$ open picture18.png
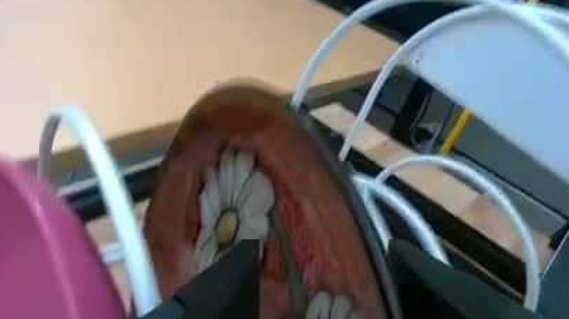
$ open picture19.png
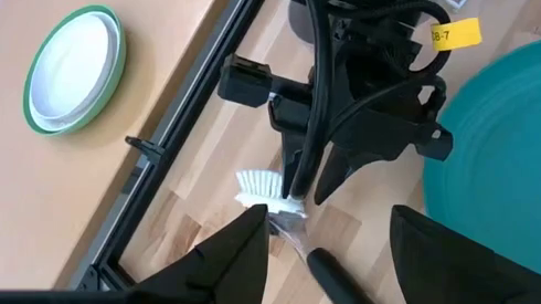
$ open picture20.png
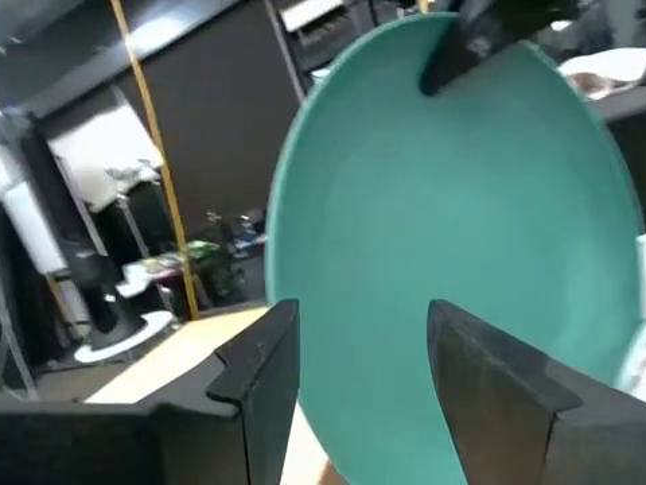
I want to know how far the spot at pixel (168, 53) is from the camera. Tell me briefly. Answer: About 289.7 cm from the camera.
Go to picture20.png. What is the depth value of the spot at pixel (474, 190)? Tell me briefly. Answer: 24.3 cm from the camera.
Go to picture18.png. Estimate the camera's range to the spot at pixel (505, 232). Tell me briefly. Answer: Around 49.6 cm.
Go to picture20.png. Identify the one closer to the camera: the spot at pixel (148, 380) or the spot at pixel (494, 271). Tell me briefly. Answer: Should be the spot at pixel (494, 271).
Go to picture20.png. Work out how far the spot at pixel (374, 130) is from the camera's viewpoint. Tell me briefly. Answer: Roughly 21.6 cm.
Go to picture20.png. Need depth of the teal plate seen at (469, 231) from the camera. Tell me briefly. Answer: Somewhere near 23.6 cm.
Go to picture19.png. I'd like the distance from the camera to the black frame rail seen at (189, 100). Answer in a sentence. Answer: Its depth is about 51.4 cm.
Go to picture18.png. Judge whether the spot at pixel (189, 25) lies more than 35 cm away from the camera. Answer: yes
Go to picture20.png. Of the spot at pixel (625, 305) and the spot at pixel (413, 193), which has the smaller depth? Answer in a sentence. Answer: The nearer one is the spot at pixel (413, 193).
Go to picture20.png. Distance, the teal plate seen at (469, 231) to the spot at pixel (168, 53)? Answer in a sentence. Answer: I'd say 315.0 cm.
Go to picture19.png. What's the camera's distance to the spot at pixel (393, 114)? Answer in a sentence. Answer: I'd say 20.8 cm.
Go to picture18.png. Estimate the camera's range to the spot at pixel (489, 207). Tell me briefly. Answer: 53.1 cm from the camera.
